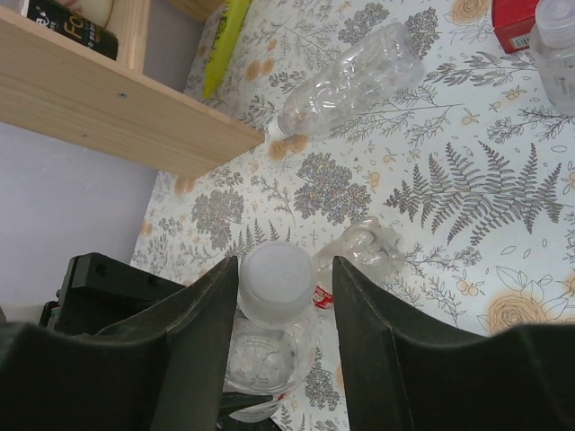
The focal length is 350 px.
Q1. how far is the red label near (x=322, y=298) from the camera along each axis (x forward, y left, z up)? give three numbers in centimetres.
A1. (37.1, -3.6, -8.3)

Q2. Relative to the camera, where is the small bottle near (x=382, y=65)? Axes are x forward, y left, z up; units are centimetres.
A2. (39.7, -10.7, 17.5)

